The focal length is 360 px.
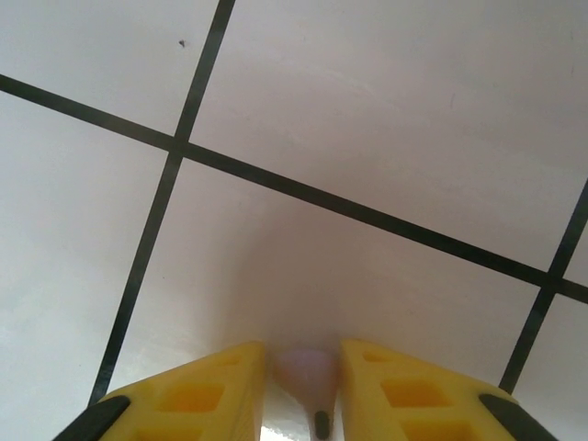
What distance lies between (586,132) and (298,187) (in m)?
0.071

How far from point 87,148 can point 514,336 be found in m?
0.120

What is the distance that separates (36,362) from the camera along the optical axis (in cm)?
9.9

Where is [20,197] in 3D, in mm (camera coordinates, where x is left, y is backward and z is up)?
(73, -96, 7)

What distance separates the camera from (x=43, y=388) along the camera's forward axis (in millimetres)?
99

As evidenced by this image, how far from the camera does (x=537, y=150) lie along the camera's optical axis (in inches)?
3.45

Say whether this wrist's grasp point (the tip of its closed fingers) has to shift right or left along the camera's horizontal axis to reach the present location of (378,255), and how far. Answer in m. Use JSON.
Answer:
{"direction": "right", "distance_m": 0.019}

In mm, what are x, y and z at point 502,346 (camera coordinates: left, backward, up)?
(-53, -91, -31)

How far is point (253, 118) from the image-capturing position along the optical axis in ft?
0.298

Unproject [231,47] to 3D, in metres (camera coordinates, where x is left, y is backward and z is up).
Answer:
(0.016, -0.090, 0.044)

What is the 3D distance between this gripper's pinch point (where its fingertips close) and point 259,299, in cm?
1.9

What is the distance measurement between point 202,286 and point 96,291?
2.9cm

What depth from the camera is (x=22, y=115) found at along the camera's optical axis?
0.094 meters

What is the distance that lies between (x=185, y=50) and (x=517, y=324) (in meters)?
0.109

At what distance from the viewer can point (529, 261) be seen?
9.0cm

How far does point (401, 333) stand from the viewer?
0.093 m

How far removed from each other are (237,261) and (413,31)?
0.071 m

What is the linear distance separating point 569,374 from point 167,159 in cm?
11.6

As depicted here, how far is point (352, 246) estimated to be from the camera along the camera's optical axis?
0.301 ft

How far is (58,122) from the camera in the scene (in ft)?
0.308

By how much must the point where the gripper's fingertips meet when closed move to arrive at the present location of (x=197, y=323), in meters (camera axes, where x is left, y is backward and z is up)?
(0.027, -0.002, 0.008)
